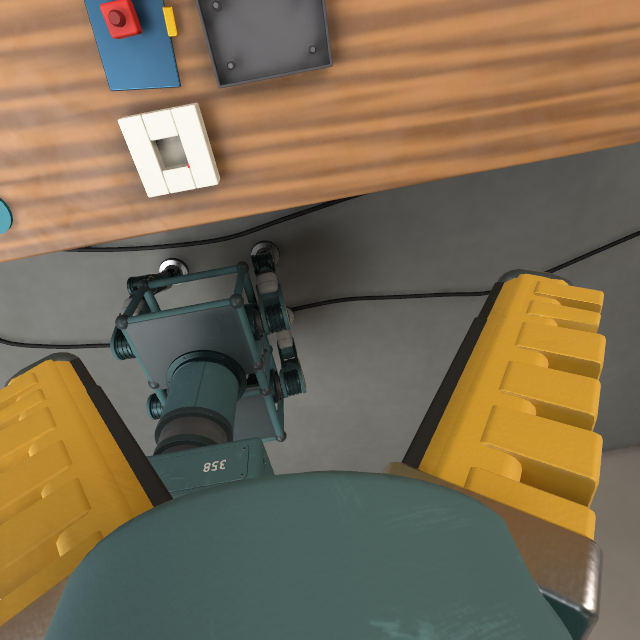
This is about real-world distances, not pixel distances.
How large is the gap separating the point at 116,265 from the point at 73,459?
1.448 m

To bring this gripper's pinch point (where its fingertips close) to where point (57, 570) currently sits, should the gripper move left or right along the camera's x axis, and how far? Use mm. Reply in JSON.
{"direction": "left", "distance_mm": 30}

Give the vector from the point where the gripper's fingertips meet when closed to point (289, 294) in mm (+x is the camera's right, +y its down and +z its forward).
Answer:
(-104, -103, 1356)

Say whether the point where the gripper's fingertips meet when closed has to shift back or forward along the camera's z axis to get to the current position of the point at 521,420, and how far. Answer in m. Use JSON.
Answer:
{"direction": "back", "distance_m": 0.052}

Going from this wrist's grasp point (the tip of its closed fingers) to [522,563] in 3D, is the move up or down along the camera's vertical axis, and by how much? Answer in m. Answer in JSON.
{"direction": "down", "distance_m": 0.018}

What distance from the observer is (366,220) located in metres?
1.343

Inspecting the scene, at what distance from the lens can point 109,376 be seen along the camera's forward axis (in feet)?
5.290

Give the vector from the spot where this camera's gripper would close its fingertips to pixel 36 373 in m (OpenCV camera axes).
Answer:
(-0.064, 0.003, -0.017)

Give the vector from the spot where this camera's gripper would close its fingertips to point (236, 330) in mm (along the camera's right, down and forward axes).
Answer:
(-188, 15, 827)

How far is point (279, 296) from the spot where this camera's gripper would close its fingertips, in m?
0.934

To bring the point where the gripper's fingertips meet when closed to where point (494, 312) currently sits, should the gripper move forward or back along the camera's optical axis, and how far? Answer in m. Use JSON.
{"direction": "back", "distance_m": 0.024}

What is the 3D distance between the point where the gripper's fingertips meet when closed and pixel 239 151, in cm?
45.7

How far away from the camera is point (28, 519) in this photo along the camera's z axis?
0.214ft

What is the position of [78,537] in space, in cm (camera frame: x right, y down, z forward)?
(-3.7, 3.3, 6.2)

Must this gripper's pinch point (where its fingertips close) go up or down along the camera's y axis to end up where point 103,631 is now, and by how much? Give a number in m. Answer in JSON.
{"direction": "down", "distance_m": 0.018}

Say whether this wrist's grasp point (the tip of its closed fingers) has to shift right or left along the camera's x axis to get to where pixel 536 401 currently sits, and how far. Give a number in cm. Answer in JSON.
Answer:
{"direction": "right", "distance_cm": 4.4}

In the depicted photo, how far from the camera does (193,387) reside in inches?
34.78

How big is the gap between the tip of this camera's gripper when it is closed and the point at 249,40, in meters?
0.454

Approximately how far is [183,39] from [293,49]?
12.0 cm

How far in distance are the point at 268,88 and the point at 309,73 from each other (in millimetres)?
50
